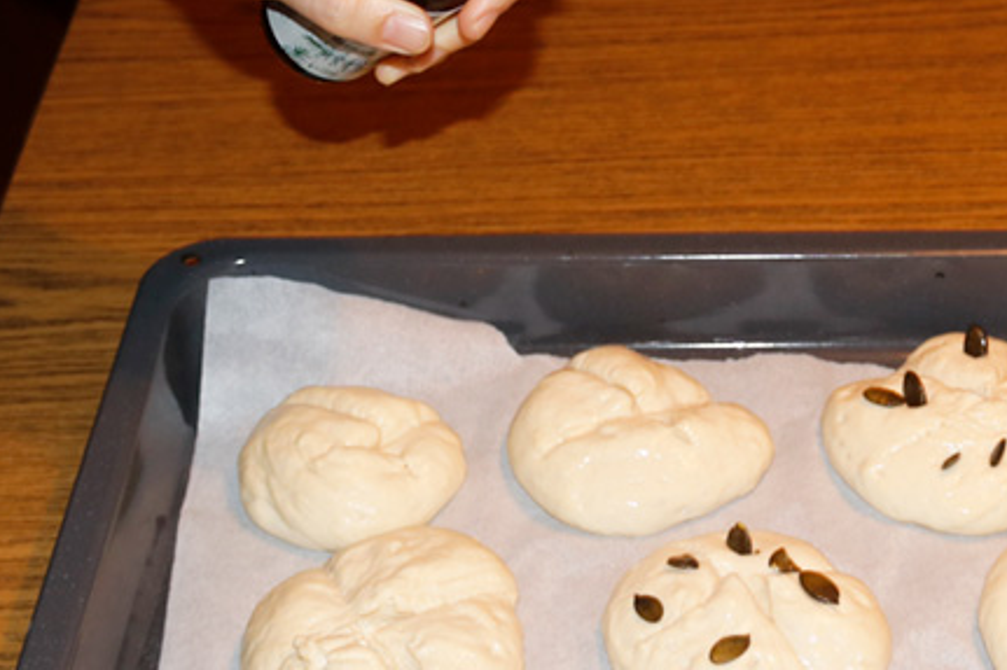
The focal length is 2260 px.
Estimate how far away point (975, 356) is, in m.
0.88
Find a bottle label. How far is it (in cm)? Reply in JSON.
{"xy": [316, 38], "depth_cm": 79.0}
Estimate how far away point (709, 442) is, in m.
0.86
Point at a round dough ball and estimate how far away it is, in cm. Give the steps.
Position in the image: (632, 444)
Edge pixels: (508, 435), (772, 456)
Size in pixels = sqrt((772 - 508)^2 + (456 - 435)^2) = 265 px
Physical size: about 10.2 cm
Depth = focal length * physical size / size in pixels = 2260 * 10.2 / 265 = 87.0 cm
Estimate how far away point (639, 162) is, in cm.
98.0
